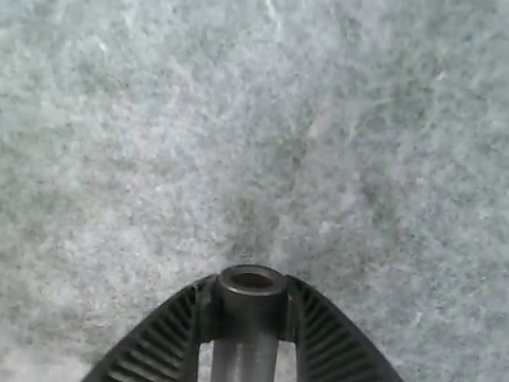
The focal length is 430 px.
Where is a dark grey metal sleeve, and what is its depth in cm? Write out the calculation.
Position in the image: (250, 291)
Edge pixels: (218, 334), (278, 336)
Size in pixels = √((278 - 218)² + (336 - 334)²) = 60 px
True size ≈ 1.7 cm
Distance = focal length · true size / size in pixels = 430 · 1.7 / 60 = 12.2 cm
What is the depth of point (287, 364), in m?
0.142
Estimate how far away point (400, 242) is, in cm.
13.4
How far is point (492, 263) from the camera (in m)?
0.136
